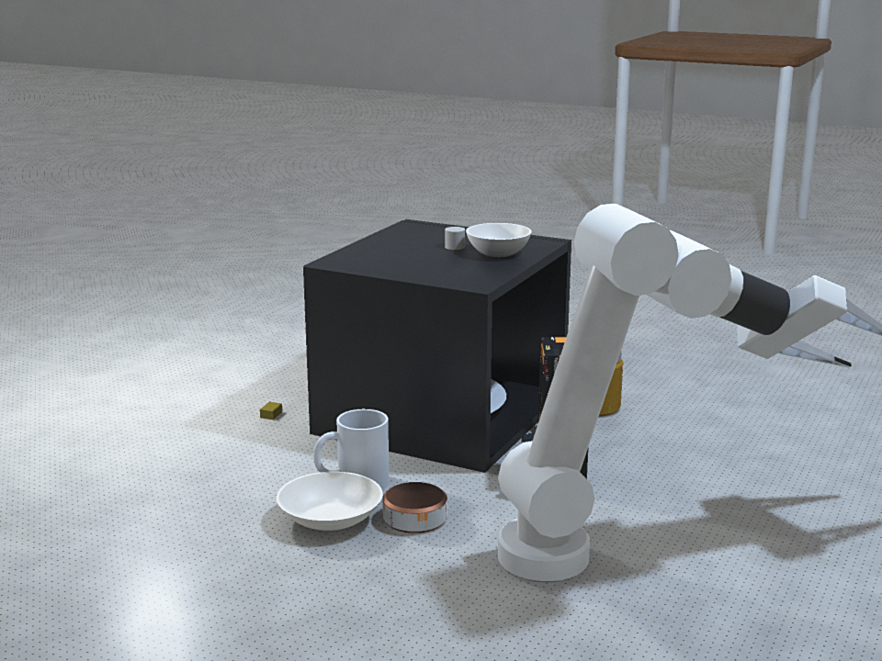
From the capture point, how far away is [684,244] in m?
1.406

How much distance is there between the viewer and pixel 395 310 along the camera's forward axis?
5.531 ft

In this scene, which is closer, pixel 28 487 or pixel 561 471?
pixel 561 471

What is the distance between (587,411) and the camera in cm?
138.5

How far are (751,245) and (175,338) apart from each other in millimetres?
1408

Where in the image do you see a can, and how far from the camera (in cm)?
(414, 507), 152.8 cm

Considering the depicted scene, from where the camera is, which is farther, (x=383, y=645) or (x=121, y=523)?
(x=121, y=523)

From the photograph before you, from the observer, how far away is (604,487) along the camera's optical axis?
1.658 m

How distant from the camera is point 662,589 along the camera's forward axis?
1.407 metres

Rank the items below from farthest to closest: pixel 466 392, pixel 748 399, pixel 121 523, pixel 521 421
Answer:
1. pixel 748 399
2. pixel 521 421
3. pixel 466 392
4. pixel 121 523

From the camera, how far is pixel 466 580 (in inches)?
56.14

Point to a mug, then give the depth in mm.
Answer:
[359,445], 1613 mm

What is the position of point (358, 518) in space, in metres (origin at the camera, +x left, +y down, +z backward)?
(0.105, 0.240, -1.515)

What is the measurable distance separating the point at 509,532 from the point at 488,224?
55.6cm

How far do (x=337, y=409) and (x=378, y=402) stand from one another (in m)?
0.075

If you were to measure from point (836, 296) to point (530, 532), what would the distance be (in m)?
0.469

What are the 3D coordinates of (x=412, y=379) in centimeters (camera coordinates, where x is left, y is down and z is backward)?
(4.2, 7.1, -170.8)

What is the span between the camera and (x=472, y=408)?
1.676m

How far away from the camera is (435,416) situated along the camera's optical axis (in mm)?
1709
